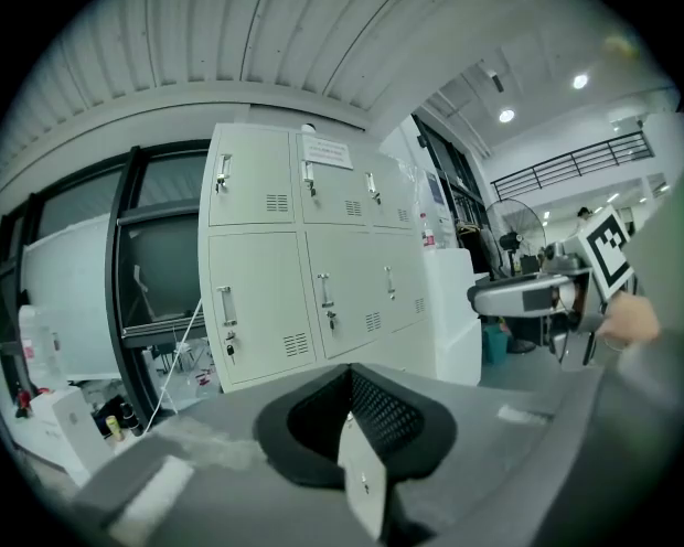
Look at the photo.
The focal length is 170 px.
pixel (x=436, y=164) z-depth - 8.6 feet
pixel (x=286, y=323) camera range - 1.5 feet
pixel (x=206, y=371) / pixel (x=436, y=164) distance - 15.2 feet
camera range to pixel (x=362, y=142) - 4.4 feet
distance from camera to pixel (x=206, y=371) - 4.2 feet
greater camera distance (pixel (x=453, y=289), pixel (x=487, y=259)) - Pixel (x=487, y=259)
